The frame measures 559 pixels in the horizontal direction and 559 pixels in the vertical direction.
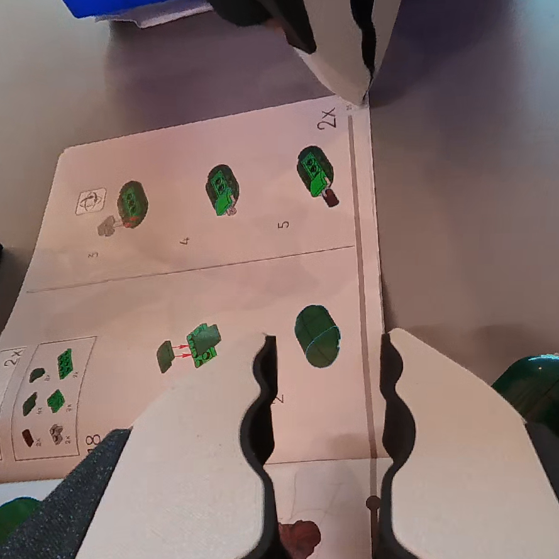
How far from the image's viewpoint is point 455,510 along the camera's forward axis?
0.069 m

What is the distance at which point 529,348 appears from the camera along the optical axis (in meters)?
0.181

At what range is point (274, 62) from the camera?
0.318m

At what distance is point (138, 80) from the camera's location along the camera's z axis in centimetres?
34.5

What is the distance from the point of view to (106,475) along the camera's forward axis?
82 millimetres
